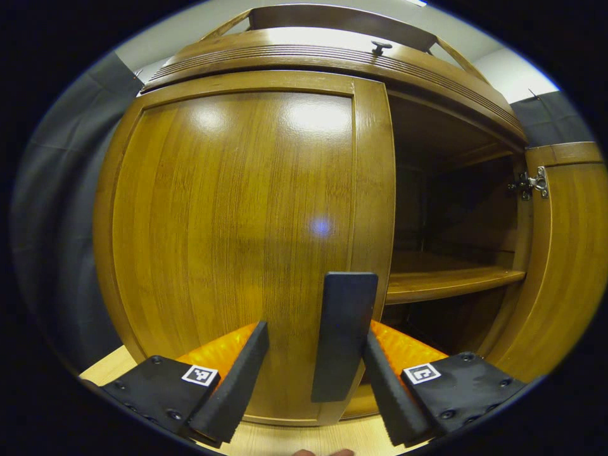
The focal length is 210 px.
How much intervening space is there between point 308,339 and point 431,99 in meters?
0.301

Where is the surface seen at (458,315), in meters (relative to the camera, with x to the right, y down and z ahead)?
(0.335, 0.213, 0.304)

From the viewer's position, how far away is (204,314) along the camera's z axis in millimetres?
138

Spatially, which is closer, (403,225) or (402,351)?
(402,351)

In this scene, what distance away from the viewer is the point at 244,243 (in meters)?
0.138

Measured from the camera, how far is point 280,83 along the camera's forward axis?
0.438 feet

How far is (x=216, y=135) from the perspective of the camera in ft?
0.437

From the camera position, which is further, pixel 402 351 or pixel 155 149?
pixel 155 149

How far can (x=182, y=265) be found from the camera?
13.6 cm

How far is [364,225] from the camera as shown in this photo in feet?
0.472

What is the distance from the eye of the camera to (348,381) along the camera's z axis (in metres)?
0.115

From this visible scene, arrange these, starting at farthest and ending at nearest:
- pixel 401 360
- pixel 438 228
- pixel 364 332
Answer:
pixel 438 228 > pixel 364 332 > pixel 401 360

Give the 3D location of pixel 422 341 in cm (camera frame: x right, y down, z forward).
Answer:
(31.7, 34.4, 39.3)

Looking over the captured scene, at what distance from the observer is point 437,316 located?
1.244 ft

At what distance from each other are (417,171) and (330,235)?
1.560 feet

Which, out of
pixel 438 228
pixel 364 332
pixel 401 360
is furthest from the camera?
pixel 438 228

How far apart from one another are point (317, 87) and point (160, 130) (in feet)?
0.480

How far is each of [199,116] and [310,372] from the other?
27.8cm

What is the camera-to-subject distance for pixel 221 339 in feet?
0.339

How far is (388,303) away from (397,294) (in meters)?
0.011

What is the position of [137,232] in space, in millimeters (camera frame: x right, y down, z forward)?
(-145, 3, 132)

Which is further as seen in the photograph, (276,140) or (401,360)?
(276,140)

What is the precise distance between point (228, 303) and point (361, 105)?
0.214 metres
